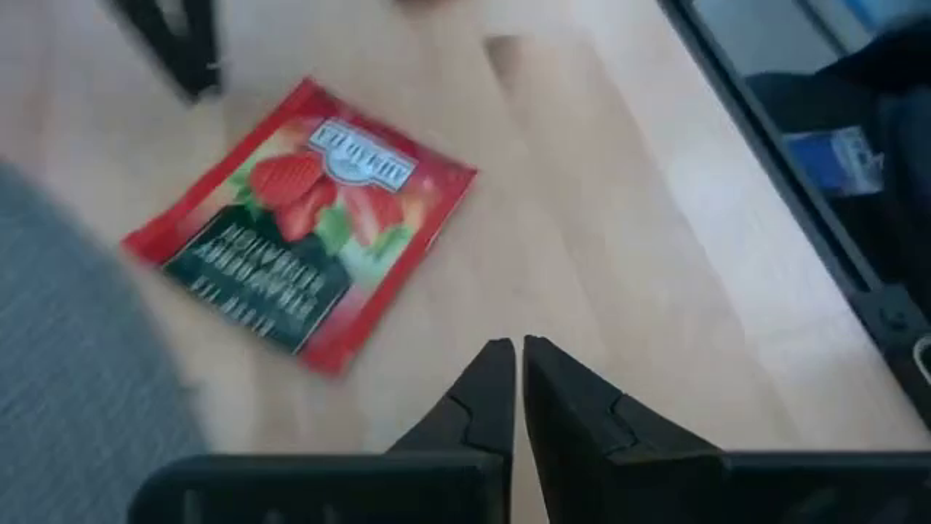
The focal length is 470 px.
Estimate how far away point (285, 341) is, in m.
0.123
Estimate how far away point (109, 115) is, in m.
0.143
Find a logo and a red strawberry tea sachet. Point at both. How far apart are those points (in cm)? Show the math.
Logo: at (364, 162), depth ≈ 15.0 cm
Red strawberry tea sachet: at (293, 239), depth ≈ 13.5 cm
Difference across the image ≈ 3.1 cm
Depth difference = 15.0 − 13.5 = 1.5 cm
Straight-line distance = √(difference across the image² + depth difference²) = √(3.1² + 1.5²) = 3.4 cm
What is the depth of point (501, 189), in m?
0.156
